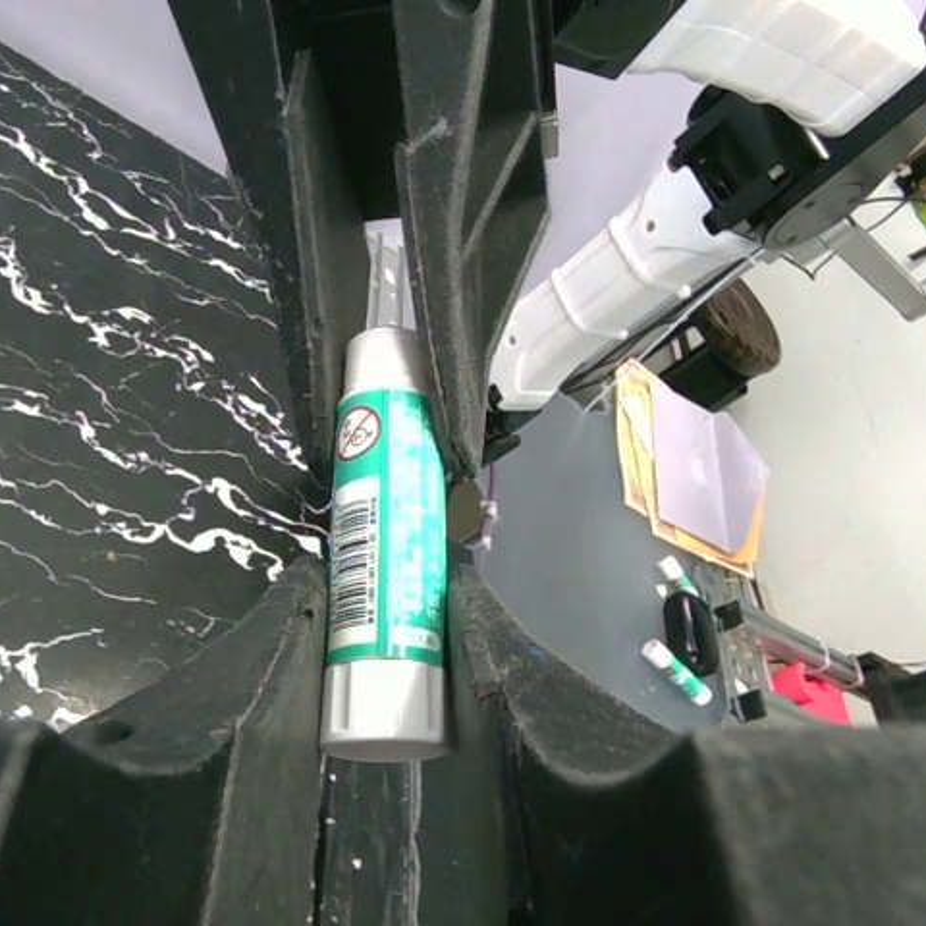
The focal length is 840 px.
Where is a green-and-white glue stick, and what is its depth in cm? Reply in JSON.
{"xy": [386, 577], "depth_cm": 12.7}
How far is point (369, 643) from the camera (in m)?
0.123
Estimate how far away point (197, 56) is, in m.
0.143
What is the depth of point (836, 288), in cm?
276.6
